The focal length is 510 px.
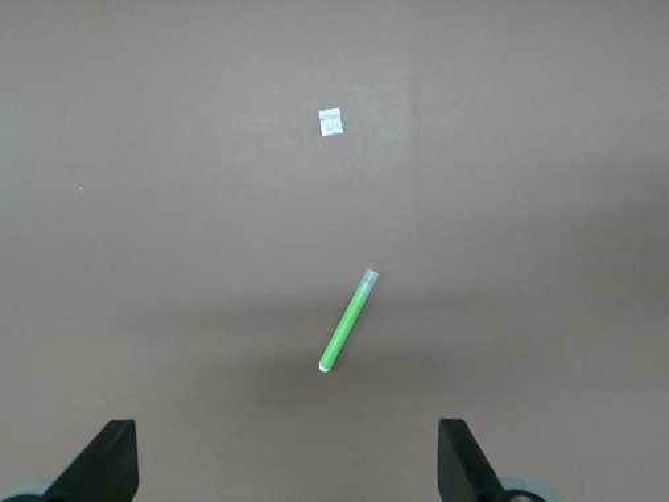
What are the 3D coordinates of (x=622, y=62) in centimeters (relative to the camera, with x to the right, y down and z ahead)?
(32.0, -21.0, 56.8)

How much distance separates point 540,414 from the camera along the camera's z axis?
2.014 ft

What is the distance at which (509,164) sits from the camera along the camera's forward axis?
0.58m

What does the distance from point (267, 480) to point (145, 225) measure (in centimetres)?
34.1

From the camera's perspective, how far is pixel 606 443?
61.7 centimetres

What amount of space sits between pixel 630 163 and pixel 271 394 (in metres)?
0.49

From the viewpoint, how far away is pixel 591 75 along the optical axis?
570mm

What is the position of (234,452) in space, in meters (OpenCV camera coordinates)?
(-0.122, 0.244, 0.624)

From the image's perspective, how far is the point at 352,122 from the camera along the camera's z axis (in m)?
0.58

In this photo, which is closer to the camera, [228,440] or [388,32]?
[388,32]

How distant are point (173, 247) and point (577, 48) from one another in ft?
1.68

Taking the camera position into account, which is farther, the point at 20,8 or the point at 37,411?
the point at 37,411

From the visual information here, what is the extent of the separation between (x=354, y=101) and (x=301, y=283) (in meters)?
0.22

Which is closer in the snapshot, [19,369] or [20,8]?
[20,8]

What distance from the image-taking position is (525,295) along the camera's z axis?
59.8 cm

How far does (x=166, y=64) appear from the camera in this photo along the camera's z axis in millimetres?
573

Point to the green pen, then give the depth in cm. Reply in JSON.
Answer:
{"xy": [346, 322], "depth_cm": 59.5}

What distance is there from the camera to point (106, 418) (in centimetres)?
62.1
